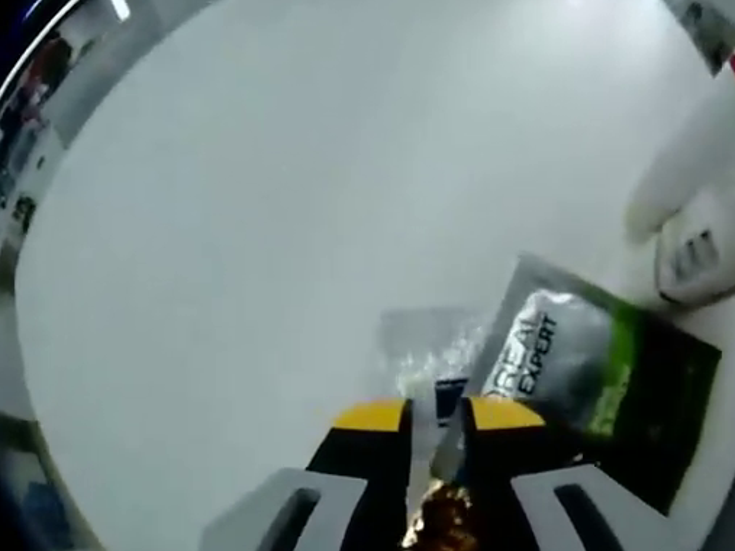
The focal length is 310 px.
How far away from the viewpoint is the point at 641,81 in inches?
6.71

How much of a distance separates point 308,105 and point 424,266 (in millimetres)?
162

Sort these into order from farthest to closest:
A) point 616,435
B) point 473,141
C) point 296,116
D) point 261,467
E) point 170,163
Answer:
1. point 170,163
2. point 296,116
3. point 473,141
4. point 261,467
5. point 616,435

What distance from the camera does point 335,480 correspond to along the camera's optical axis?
6.5cm

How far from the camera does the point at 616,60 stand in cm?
18.6

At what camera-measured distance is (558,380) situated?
11.7cm

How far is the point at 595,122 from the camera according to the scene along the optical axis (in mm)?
162

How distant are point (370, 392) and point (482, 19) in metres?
0.36

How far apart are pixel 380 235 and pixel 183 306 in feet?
0.45

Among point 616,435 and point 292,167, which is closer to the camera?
point 616,435

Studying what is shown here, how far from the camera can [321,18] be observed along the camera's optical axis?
28.3cm

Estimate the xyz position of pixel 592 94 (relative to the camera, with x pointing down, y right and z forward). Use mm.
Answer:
(-153, 179, 172)

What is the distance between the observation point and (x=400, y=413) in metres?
0.10

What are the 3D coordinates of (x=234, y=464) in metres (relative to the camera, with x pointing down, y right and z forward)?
(0.104, -0.080, 0.137)

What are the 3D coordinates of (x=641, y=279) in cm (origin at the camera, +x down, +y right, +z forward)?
(0.3, 13.7, 11.0)

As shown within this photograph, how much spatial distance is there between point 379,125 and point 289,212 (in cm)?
8.3

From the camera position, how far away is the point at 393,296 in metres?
0.15

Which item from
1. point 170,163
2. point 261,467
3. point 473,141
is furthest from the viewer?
point 170,163

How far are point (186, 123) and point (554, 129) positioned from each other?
13.13 inches

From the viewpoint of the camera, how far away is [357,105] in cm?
20.2

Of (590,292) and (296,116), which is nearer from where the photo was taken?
(590,292)

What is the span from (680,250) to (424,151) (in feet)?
0.50

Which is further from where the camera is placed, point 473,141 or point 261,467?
point 473,141
